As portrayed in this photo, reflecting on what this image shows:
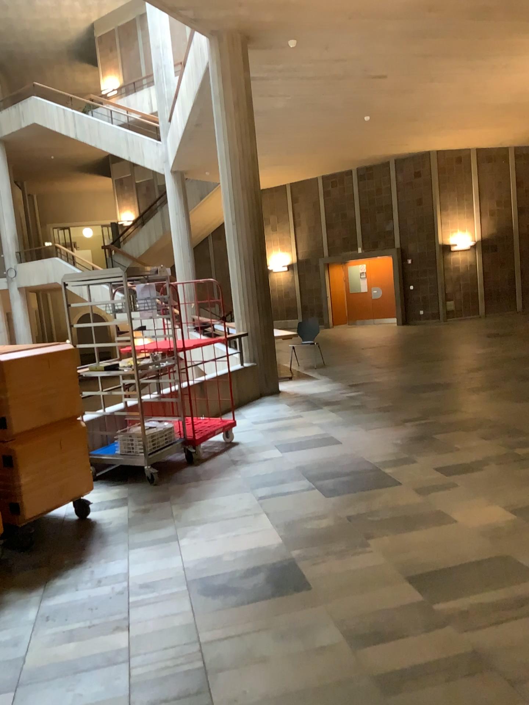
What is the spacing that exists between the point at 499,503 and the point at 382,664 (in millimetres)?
1757

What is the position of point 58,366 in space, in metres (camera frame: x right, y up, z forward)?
(-1.39, -0.11, 3.91)

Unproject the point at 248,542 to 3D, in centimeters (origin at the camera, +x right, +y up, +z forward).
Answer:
(-11, -115, 352)

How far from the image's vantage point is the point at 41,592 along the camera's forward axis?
10.3ft

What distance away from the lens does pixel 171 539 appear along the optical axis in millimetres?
3652

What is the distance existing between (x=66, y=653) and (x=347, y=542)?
159 centimetres

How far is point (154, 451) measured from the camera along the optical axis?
4984 millimetres

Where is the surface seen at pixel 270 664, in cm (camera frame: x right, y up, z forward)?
(2, -127, 238)

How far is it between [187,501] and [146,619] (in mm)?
1522

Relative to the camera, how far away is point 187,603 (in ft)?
9.47

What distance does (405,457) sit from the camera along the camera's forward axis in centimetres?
477

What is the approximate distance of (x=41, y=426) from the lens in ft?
12.5

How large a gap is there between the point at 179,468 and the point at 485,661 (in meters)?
3.11

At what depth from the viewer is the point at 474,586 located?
2.80 m

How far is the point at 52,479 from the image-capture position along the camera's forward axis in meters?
3.87

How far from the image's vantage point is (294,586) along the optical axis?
117 inches
